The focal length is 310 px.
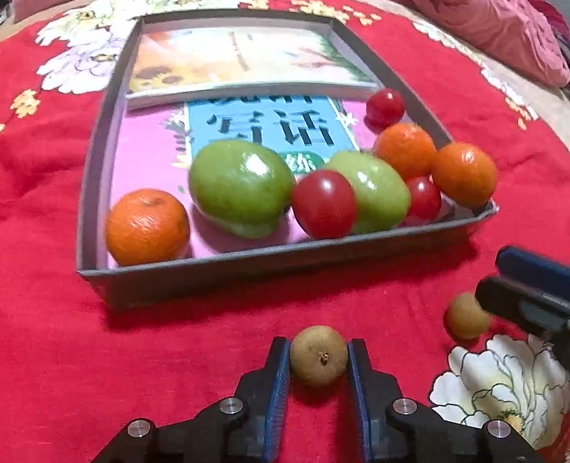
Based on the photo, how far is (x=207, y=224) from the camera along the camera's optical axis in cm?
15.2

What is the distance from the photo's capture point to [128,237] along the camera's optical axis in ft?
0.363

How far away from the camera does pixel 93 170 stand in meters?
0.131

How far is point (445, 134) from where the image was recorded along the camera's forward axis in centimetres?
19.6

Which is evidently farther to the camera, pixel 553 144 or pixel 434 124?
pixel 553 144

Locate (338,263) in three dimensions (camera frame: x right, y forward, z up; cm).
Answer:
(2.7, 15.4, -1.6)

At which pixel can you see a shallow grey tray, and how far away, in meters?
(278, 266), 0.132 meters

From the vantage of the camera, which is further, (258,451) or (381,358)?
(381,358)

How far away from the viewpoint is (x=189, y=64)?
22.1cm

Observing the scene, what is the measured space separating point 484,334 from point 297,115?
7.59 inches

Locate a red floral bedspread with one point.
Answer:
(29, 236)

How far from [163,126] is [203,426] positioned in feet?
0.593

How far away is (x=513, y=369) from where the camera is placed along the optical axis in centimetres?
13.4

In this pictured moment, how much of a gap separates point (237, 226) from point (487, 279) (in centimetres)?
11.2

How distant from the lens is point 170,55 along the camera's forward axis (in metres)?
0.230

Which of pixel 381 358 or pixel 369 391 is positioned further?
pixel 381 358

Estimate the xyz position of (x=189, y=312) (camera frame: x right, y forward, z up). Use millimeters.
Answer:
(-43, 129, -34)

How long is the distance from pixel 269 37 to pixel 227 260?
270 millimetres

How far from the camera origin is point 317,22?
12.07 inches
